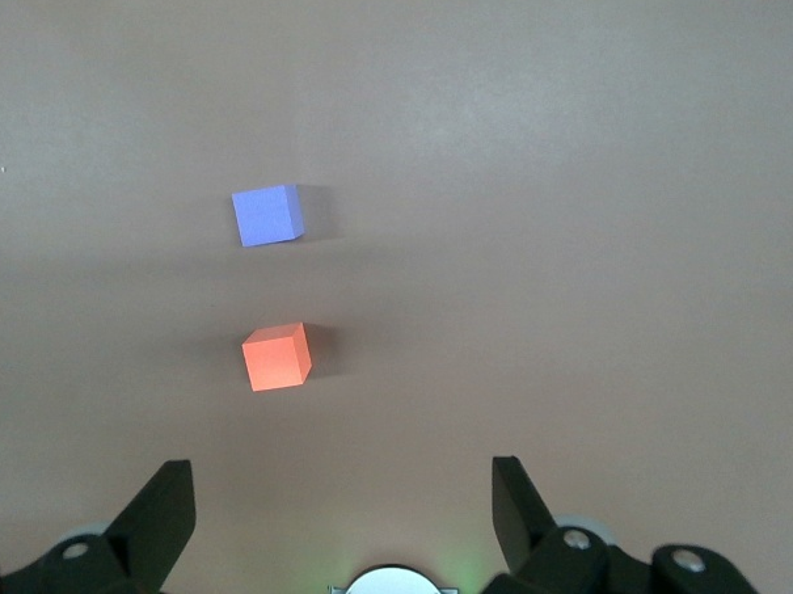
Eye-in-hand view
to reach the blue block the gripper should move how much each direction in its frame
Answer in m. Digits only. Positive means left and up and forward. 0.102, 0.084, 0.408
